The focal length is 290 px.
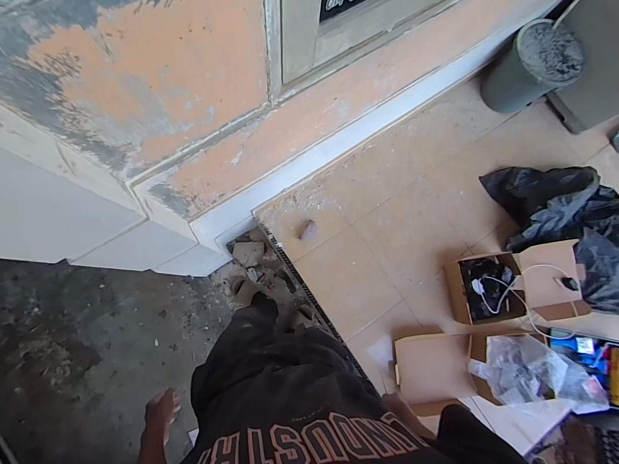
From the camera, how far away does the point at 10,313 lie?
129.5 centimetres

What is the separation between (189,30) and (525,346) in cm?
154.2

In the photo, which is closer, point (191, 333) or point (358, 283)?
point (358, 283)

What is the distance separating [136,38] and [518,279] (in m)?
1.501

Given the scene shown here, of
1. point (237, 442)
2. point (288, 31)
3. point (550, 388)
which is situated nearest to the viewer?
point (237, 442)

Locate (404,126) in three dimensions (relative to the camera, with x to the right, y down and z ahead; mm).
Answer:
(456, -507, 1376)

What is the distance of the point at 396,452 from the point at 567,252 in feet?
4.858

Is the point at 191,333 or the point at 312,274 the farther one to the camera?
the point at 191,333

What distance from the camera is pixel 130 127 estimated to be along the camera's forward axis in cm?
42.7

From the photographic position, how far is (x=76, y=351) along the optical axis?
1.332 meters

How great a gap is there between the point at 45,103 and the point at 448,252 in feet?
4.586

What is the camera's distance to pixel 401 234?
1291mm

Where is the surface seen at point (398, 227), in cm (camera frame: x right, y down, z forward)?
(40.1, -2.0, 129.1)

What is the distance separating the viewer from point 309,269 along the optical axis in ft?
4.025

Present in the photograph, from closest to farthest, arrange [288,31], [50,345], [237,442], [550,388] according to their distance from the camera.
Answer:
[237,442], [288,31], [550,388], [50,345]

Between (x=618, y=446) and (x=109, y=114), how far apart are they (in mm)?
2208

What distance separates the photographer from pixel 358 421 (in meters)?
0.307

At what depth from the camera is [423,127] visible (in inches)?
54.17

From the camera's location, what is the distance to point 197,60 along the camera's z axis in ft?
1.299

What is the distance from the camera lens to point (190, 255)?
1118 mm

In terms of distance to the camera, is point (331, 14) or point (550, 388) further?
point (550, 388)

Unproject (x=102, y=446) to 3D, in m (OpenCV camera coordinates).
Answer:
(-0.925, 0.959, 1.273)

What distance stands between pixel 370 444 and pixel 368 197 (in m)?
1.124
